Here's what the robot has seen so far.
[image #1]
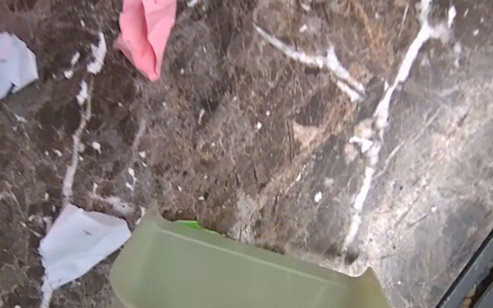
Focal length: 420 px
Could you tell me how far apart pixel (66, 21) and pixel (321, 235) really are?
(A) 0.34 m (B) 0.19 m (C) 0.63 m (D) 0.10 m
(B) 0.19 m
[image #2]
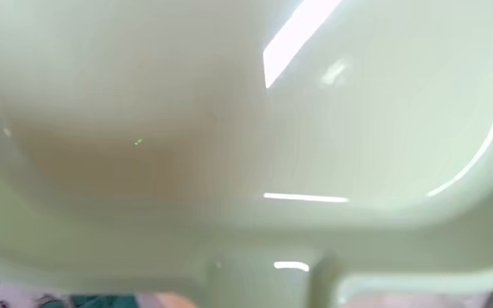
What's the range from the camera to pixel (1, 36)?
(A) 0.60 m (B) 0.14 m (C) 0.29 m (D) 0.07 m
(D) 0.07 m
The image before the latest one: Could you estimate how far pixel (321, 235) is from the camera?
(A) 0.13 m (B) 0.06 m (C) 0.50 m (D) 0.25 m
(D) 0.25 m
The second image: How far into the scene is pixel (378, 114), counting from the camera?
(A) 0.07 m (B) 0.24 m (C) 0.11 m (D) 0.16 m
(A) 0.07 m
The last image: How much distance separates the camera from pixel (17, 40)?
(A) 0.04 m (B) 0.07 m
(B) 0.07 m
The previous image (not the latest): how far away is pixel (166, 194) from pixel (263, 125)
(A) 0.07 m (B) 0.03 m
(A) 0.07 m
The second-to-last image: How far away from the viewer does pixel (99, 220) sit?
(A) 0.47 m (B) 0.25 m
(B) 0.25 m
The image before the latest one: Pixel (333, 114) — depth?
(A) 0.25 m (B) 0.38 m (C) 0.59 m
(A) 0.25 m
